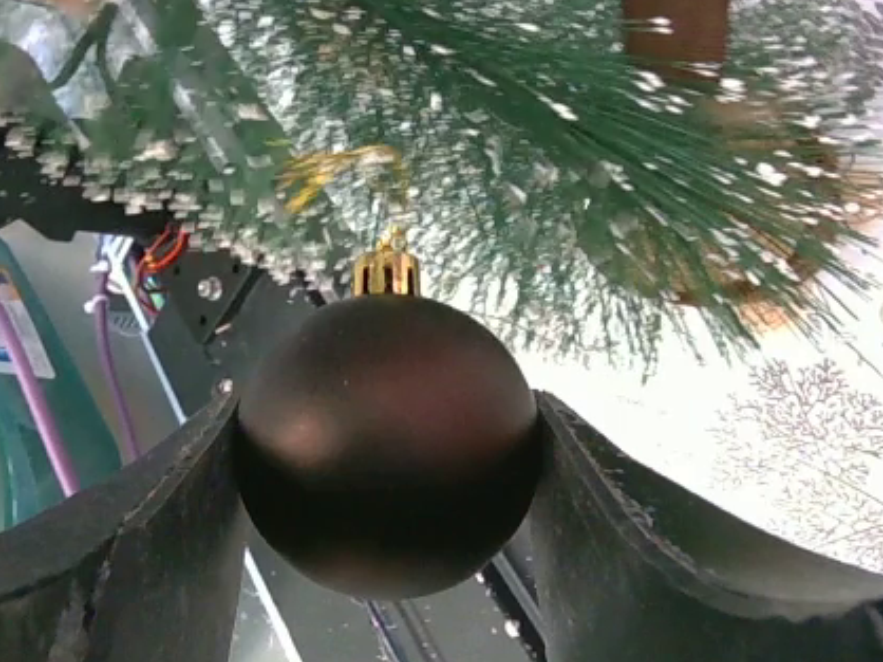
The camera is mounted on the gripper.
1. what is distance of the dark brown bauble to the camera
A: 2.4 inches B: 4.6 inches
B
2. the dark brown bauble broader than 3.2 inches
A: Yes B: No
B
